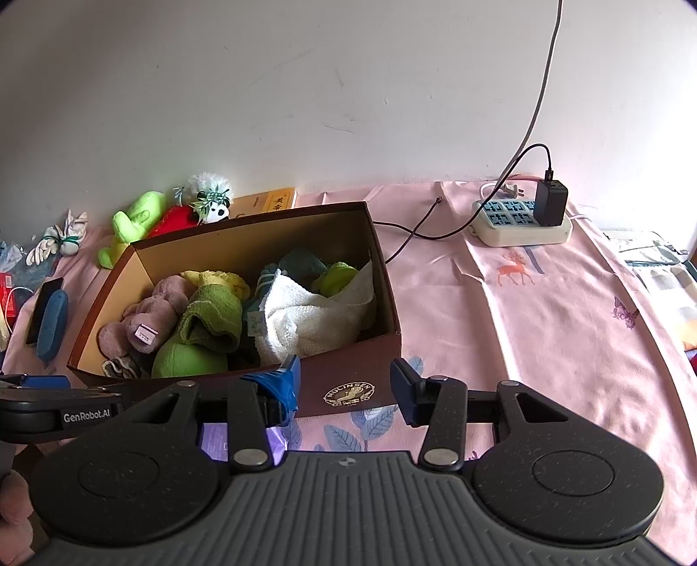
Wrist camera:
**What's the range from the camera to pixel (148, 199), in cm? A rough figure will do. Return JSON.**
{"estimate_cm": 56}

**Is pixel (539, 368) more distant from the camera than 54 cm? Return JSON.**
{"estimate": false}

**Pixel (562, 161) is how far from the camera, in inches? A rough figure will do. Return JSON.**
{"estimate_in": 23}

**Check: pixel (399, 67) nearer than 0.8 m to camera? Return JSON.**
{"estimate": true}

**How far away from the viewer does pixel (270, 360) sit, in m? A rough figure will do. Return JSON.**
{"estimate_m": 0.25}

